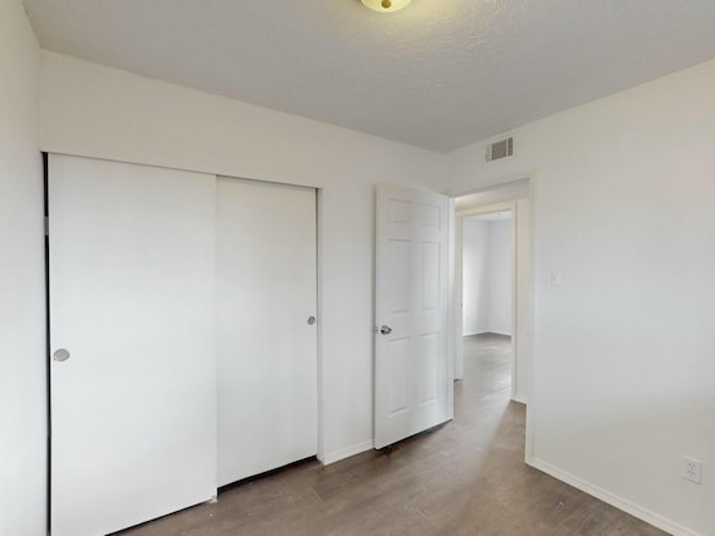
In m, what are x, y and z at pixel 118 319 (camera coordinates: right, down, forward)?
(-1.28, 0.28, 1.77)

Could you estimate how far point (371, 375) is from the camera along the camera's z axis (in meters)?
2.69

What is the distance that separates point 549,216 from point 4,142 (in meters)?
2.88

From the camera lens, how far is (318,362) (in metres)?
2.48

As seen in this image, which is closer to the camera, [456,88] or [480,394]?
[456,88]

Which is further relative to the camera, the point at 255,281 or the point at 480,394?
the point at 480,394

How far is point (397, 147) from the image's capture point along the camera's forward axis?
9.31ft

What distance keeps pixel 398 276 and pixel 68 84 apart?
2.32 meters

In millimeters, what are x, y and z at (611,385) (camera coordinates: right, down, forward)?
(1570, 731, 2064)

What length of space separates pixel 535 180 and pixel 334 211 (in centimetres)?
149

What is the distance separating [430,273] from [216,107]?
2.05 meters

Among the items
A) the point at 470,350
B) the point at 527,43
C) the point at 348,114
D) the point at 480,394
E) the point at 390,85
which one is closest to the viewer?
the point at 527,43

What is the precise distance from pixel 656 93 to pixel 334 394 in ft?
9.08

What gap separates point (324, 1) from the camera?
1.32m

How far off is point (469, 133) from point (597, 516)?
2.67 m

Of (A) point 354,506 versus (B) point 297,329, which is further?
(B) point 297,329

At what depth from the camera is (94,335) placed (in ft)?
5.63

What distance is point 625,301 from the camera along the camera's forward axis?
2013 mm

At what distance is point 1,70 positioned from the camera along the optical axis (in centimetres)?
113

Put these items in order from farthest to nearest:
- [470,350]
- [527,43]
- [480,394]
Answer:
[470,350] → [480,394] → [527,43]

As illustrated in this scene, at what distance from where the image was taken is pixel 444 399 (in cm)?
307

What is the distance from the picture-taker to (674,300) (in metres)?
1.83

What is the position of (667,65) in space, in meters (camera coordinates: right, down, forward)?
(1.64, -1.07, 1.77)
